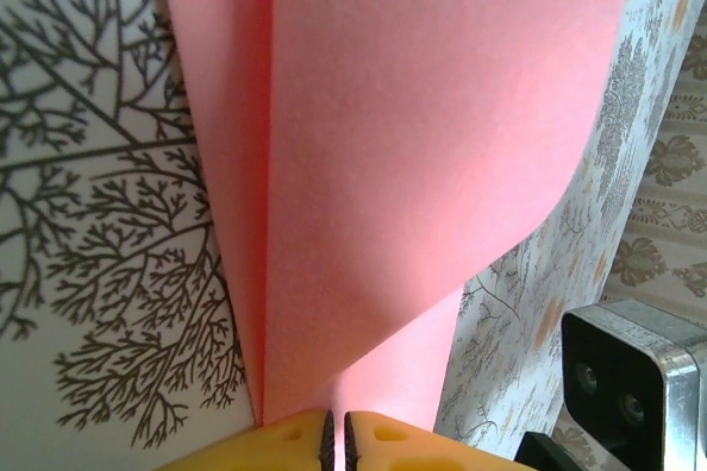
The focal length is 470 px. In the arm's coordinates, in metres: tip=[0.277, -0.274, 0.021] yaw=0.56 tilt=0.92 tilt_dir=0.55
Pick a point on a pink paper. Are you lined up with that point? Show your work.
Pink paper: pixel (390, 132)
Where the gripper would land if lowered vertically: (311, 414)
Gap right in the image ≈ 0.011 m
Gap up in the image ≈ 0.058 m
Image right, in the arm's axes = (cos(yaw), sin(yaw)) = (cos(0.56), sin(0.56)) = (0.847, 0.531)
Image up, in the arm's axes = (-sin(yaw), cos(yaw)) = (-0.531, 0.847)
Move = gap right · image right + gap up · image up = 0.011 · (0.847, 0.531) + 0.058 · (-0.531, 0.847) = (-0.021, 0.055) m
Goal = tip + move = (0.277, -0.274) + (-0.021, 0.055) = (0.256, -0.219) m
Length of the move = √((-0.021)² + 0.055²) = 0.059 m
Lined up (within 0.02 m)? 0.059 ≥ 0.02, so no
